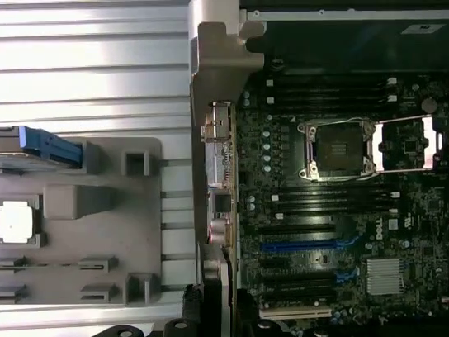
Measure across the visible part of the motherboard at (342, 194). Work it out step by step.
Actual size ≈ 30.2 cm
Endpoints: (342, 77), (342, 323)
Size in pixels = 323 − 77 = 246 px
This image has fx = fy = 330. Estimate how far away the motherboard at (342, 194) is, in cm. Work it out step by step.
Distance = focal length × actual size / size in pixels = 330 × 30.2 / 246 = 40.5 cm
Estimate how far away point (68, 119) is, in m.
0.41
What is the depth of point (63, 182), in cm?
40.1
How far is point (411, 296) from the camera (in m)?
0.41
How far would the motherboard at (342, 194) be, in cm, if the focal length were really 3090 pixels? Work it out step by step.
Distance = focal length × actual size / size in pixels = 3090 × 30.2 / 246 = 379.3 cm
